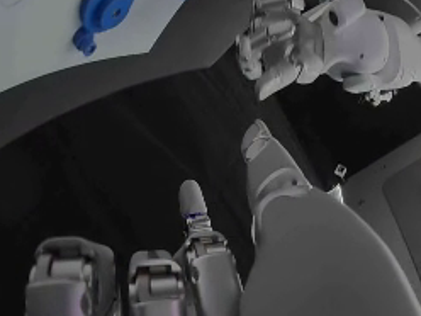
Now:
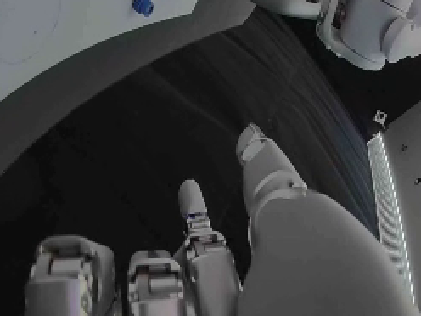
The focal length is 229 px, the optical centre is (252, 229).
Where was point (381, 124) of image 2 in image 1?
[340, 177]
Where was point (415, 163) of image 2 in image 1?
[371, 218]
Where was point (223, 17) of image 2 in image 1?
[188, 58]
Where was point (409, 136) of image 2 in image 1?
[367, 192]
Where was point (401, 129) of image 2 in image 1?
[359, 185]
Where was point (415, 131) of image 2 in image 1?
[372, 187]
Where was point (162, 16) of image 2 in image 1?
[110, 53]
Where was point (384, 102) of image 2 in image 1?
[345, 157]
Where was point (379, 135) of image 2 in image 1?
[338, 187]
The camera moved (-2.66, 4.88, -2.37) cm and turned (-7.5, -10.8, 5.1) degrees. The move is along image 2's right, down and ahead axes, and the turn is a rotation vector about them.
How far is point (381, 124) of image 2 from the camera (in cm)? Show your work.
Match in image 1: (340, 177)
Lens distortion: too large to triangulate
Depth ≈ 281.1 cm
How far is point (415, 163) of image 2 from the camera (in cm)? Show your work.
Match in image 1: (371, 218)
Lens distortion: too large to triangulate
Depth ≈ 204.2 cm
